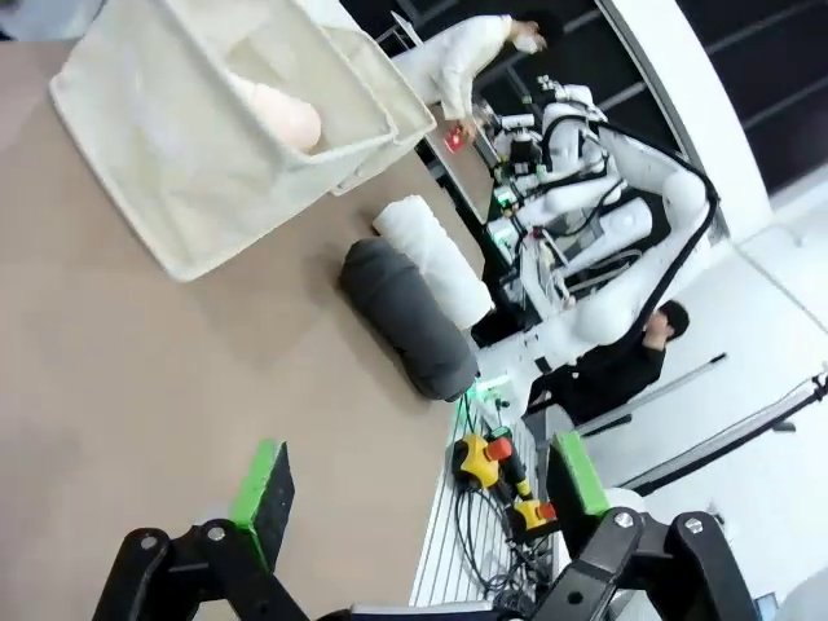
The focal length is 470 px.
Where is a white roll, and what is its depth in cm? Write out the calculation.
Location: (406, 223)
Edge pixels: (391, 203), (481, 316)
Size in the image = sqrt((481 - 391)**2 + (316 - 203)**2) = 144 px
Actual size ~ 20.9 cm
Depth = focal length * actual size / size in the image = 470 * 20.9 / 144 = 68.2 cm
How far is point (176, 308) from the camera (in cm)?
30.2
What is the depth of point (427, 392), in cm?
53.8
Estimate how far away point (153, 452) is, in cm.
23.6
